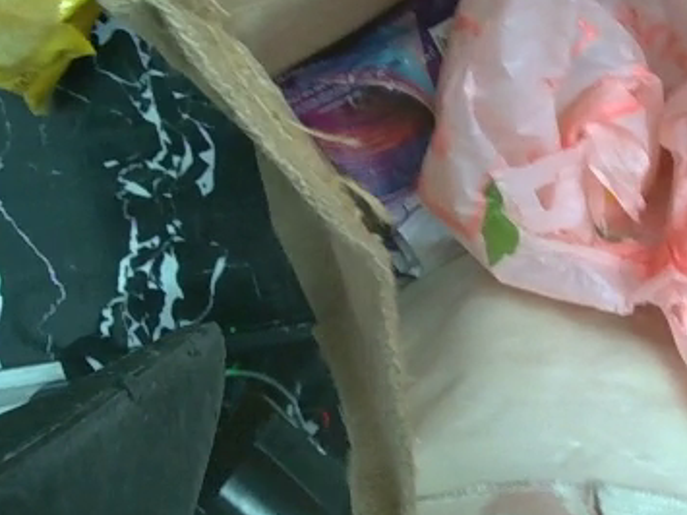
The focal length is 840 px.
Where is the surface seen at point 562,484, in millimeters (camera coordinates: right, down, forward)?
(56, 58, 209)

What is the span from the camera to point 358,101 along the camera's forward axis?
357 millimetres

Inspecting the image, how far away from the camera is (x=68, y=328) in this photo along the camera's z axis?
43.9 cm

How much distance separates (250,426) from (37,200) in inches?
7.12

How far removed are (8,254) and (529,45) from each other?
0.959 feet

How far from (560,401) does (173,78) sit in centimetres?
25.6

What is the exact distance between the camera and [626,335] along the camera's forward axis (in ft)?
0.911

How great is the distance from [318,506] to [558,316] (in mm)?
115

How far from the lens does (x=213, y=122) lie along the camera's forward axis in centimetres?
41.8

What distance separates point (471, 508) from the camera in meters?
0.200

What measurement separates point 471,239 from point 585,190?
0.041 metres

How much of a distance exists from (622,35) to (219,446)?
0.195 m

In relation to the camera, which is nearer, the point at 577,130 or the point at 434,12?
the point at 577,130

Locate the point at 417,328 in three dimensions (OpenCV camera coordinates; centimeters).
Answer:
(2.9, 2.7, 32.3)

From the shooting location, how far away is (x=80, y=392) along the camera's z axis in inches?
4.59

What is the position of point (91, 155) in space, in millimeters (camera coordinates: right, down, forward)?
(-117, -49, 422)

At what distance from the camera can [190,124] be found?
1.373 feet

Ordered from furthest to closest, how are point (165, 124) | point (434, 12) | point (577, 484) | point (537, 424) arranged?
point (165, 124) > point (434, 12) > point (537, 424) > point (577, 484)

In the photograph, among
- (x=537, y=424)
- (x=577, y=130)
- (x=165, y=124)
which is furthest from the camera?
(x=165, y=124)

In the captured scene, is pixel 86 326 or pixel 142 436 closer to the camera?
pixel 142 436

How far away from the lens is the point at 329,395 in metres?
0.440

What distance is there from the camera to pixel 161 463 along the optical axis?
5.03 inches

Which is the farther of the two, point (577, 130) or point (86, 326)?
point (86, 326)
